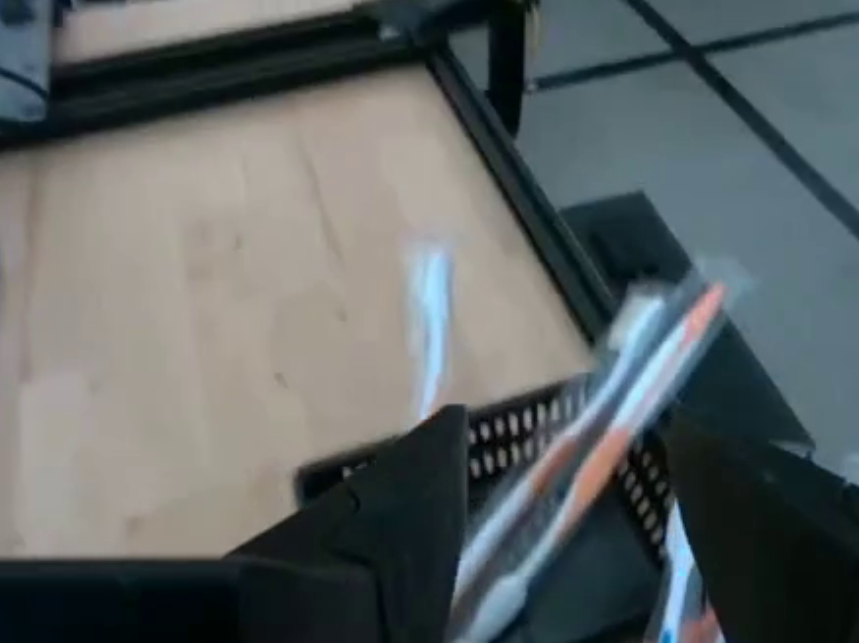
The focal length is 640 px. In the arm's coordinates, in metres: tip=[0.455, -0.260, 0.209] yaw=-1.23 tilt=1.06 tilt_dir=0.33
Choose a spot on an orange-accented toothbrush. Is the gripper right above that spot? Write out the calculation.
Orange-accented toothbrush: pixel (630, 406)
Going straight down, the gripper lands: below the image
Error right in the image ≈ 0.045 m
Error up in the image ≈ 0.091 m
Image right, in the arm's axes = (cos(yaw), sin(yaw)) = (cos(-1.23), sin(-1.23)) = (0.334, -0.942)
Image up, in the arm's axes = (-sin(yaw), cos(yaw)) = (0.942, 0.334)
Move = error right × image right + error up × image up = 0.045 × (0.334, -0.942) + 0.091 × (0.942, 0.334) = (0.101, -0.012) m
New position = tip + move = (0.455, -0.260) + (0.101, -0.012) = (0.556, -0.272) m
Length of the move = √(0.101² + (-0.012)²) = 0.102 m
Lined up (within 0.02 m)? 0.102 ≥ 0.02, so no
